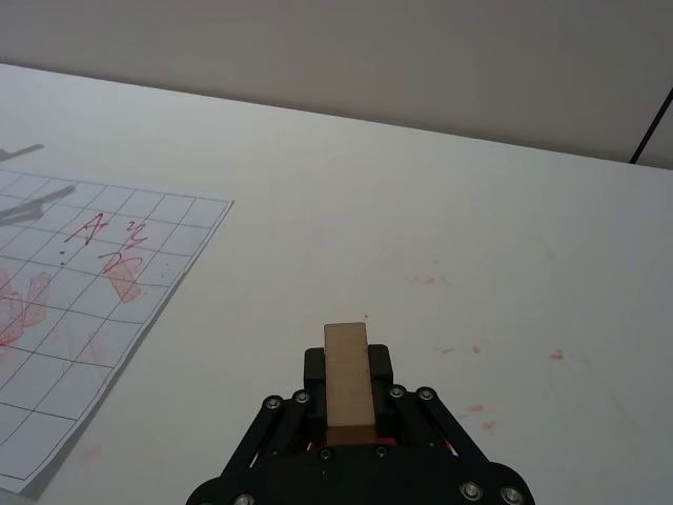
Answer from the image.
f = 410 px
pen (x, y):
No pen in view.
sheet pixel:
(84,315)
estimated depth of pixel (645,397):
0.205 m.
